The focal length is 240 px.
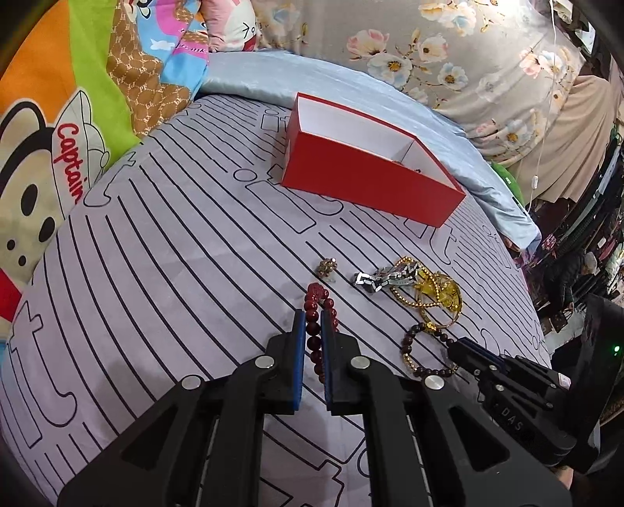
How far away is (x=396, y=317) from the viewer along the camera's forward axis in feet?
0.619

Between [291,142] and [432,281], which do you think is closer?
[432,281]

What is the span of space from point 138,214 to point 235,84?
0.360 meters

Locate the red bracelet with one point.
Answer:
(314,343)

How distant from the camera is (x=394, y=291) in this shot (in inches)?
8.09

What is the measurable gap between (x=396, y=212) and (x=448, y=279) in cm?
10.4

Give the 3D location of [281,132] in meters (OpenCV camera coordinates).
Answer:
(-0.047, -0.187, 0.335)

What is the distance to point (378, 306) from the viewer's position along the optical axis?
0.625 feet

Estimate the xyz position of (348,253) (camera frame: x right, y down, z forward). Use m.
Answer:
(0.033, 0.000, 0.216)

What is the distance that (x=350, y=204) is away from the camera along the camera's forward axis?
0.263 meters

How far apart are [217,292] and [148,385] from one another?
0.260 feet

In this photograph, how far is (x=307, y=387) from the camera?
132 millimetres

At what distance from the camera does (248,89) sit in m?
0.374

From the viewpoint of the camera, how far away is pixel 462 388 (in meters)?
0.158

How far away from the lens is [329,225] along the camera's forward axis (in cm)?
23.1

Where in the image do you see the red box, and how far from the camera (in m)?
[362,175], 0.236 m

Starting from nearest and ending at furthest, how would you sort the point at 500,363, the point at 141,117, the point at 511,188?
the point at 500,363, the point at 141,117, the point at 511,188

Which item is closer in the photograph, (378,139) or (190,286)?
(190,286)

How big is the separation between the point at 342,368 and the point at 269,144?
0.978ft
